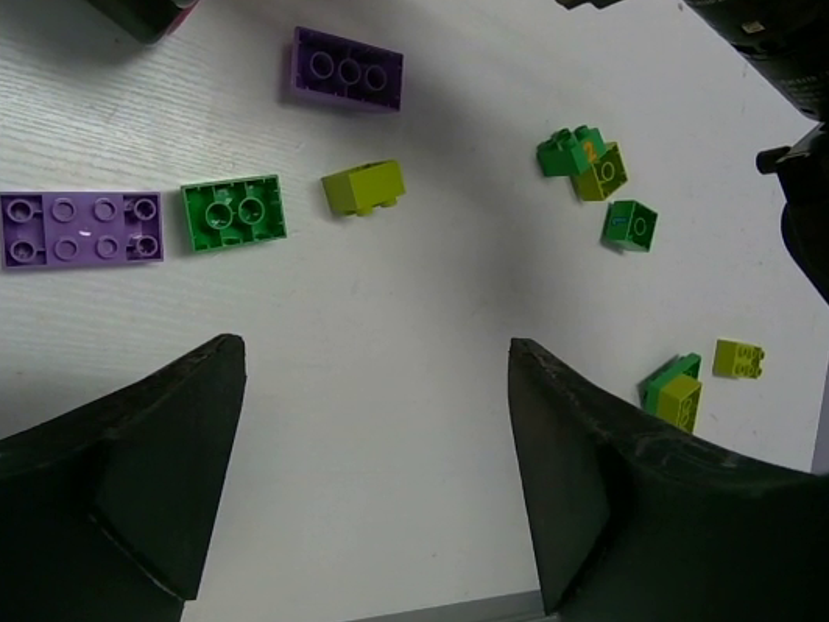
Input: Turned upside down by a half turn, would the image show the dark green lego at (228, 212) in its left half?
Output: no
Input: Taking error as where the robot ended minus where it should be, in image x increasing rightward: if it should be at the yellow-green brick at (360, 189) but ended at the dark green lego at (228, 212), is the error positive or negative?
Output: negative
